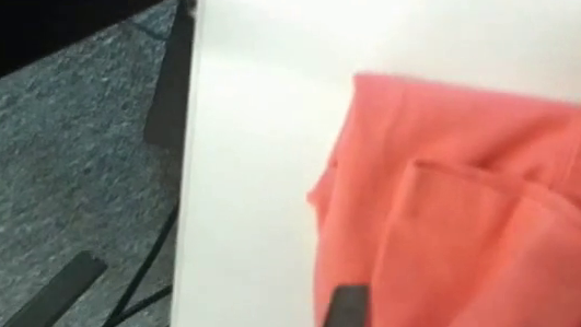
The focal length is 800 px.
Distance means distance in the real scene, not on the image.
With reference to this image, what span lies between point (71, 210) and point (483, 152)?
3.808 ft

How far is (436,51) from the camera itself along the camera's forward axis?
27.9 centimetres

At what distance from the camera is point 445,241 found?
264 mm

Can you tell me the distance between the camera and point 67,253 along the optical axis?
1377 millimetres

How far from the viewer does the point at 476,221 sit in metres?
0.258

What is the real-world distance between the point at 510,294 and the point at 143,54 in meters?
1.017

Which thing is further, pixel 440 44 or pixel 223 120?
pixel 223 120

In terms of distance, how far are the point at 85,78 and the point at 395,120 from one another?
1048mm

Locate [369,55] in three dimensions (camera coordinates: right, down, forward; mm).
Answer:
(28, -39, 287)

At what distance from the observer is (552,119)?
25.7cm

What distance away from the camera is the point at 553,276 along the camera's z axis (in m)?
0.241

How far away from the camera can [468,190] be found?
25.6cm

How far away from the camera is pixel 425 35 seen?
0.914 feet

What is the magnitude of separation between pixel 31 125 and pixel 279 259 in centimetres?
104.8

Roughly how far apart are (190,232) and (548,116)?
0.155m

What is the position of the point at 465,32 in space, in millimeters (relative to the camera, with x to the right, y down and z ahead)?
(61, -46, 274)

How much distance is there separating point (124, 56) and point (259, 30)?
955mm

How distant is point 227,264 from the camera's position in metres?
0.339

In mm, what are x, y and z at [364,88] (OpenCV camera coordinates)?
(25, -25, 261)
